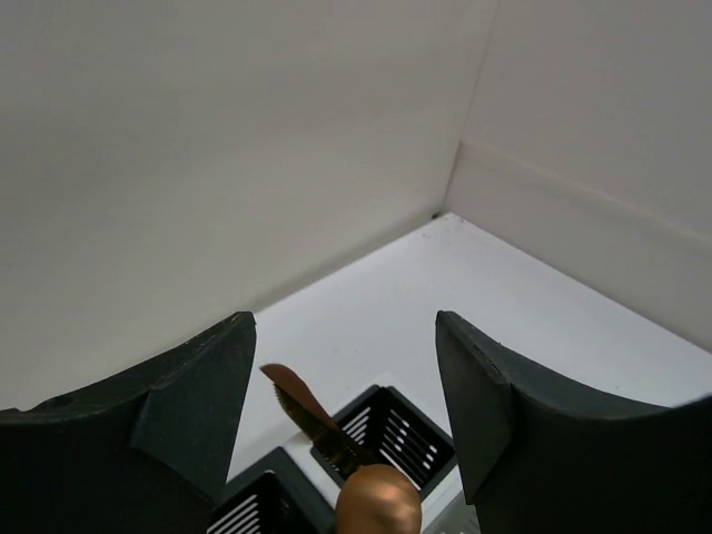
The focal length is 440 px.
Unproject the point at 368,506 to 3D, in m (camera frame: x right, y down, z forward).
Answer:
(0.005, 0.128, 0.238)

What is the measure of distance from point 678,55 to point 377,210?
16.83 inches

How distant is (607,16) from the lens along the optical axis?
0.556 meters

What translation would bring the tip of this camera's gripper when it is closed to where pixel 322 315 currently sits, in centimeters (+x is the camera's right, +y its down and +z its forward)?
(-4.4, 4.0, 43.6)

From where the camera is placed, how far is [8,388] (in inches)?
15.08

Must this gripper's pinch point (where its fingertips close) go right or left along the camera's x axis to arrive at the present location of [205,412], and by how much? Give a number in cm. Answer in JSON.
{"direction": "left", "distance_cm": 3.1}

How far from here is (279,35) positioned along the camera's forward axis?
0.397 meters

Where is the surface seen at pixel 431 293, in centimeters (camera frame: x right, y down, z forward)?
(10.7, 3.0, 65.1)

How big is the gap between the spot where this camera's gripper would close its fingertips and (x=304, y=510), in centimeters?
18.0

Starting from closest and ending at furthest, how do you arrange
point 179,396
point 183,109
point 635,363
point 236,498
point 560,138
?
point 179,396
point 236,498
point 183,109
point 635,363
point 560,138

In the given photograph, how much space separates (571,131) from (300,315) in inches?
18.87

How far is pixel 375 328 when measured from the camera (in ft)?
1.903

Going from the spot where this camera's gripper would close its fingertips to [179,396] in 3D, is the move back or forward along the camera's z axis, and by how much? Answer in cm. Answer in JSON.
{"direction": "back", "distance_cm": 6.1}

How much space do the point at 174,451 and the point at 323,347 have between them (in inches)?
18.12

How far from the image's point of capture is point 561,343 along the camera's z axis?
0.602m

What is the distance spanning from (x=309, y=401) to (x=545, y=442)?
255 mm

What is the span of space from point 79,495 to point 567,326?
2.188ft

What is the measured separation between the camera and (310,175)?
527 mm

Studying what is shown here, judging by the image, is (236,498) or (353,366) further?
(353,366)

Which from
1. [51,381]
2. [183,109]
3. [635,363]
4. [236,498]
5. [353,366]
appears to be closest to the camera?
[236,498]

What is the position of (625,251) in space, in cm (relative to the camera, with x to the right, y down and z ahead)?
(40.4, -3.2, 65.4)

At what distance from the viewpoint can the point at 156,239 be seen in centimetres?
41.5

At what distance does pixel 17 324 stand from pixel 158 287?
12.1 centimetres

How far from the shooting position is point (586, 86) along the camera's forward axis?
0.605 m

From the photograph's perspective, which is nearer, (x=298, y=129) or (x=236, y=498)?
(x=236, y=498)

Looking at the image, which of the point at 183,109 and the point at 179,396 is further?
the point at 183,109

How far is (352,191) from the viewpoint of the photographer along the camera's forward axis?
608 mm
